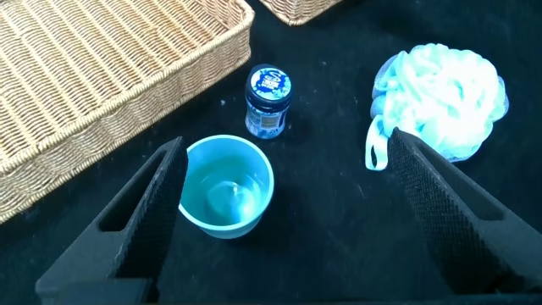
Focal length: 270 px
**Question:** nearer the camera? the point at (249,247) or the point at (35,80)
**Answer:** point at (249,247)

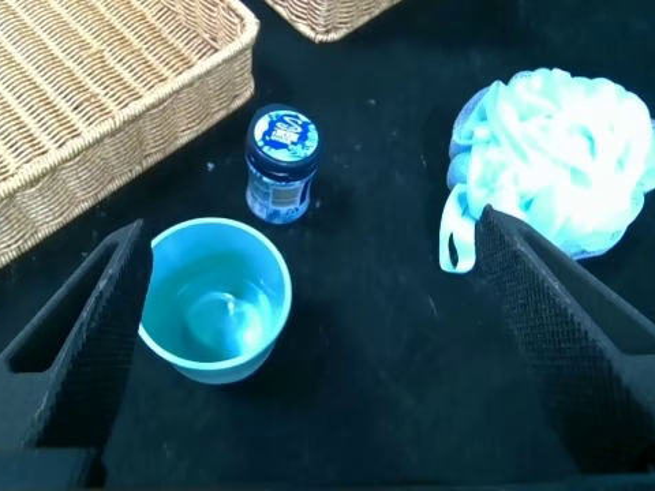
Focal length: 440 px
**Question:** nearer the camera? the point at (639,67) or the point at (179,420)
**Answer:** point at (179,420)

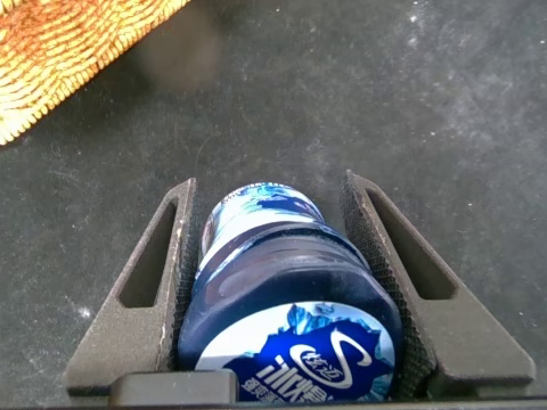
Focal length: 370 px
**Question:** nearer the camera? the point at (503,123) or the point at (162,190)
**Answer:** point at (162,190)

